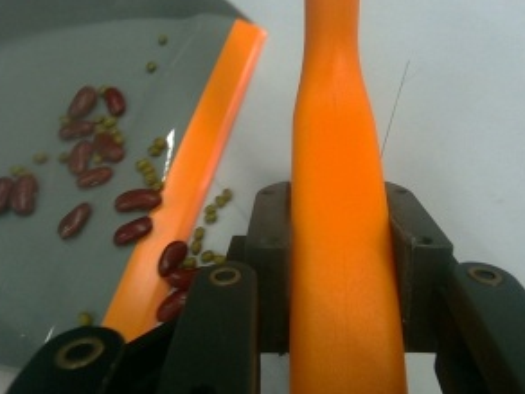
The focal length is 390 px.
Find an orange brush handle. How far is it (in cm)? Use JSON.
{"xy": [346, 344], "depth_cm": 7.3}
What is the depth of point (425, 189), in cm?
16.9
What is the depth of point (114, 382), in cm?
5.4
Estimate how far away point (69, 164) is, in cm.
17.1
